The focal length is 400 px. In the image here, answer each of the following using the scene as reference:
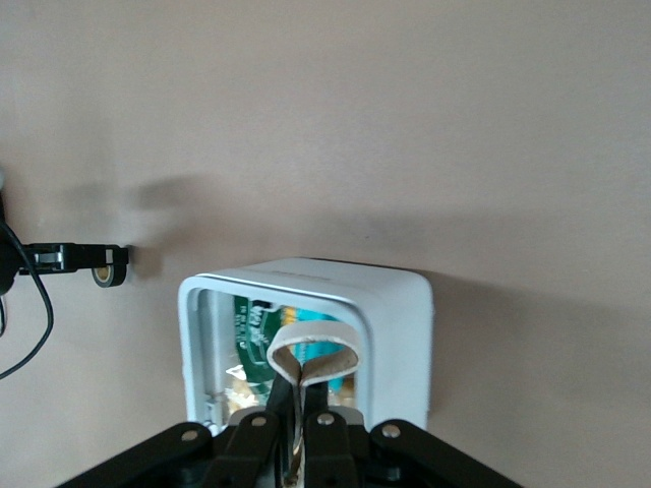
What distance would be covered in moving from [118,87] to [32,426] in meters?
0.707

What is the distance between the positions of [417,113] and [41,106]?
611 mm

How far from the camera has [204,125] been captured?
411 mm

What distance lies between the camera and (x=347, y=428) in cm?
11.4

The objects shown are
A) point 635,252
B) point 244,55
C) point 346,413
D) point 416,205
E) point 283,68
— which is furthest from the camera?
point 244,55

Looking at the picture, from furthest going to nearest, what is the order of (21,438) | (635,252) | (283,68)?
(21,438), (283,68), (635,252)

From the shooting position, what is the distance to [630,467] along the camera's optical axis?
24.2 centimetres

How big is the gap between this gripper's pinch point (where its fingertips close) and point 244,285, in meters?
0.095

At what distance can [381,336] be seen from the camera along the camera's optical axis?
0.212 metres

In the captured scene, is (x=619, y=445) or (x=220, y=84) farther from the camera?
(x=220, y=84)

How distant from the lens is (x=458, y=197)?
28.0 cm

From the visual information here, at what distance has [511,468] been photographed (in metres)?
0.281

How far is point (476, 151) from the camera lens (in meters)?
0.269

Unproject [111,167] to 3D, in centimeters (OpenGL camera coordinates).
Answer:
(-28.6, 10.4, -51.6)

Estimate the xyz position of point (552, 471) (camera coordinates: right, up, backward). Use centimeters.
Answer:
(15.4, -15.4, -26.6)

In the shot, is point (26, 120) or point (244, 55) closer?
point (244, 55)

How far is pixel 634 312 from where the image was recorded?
232 millimetres

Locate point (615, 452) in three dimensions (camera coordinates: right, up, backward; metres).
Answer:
(0.181, -0.130, -0.245)

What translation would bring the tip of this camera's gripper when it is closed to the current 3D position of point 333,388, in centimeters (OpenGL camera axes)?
(1.4, -2.8, -7.7)

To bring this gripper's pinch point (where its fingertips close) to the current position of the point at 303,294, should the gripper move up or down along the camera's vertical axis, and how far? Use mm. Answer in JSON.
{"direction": "up", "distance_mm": 33}

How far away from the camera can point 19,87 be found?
637 millimetres

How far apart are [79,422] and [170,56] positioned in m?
0.609

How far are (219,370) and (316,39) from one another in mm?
280

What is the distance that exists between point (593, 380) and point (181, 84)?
45.3 cm

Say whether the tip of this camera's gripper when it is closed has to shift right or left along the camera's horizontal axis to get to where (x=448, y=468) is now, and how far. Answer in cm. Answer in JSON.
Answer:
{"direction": "right", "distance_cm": 3.9}

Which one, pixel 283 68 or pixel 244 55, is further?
pixel 244 55

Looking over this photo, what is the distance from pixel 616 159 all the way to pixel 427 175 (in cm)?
11.4
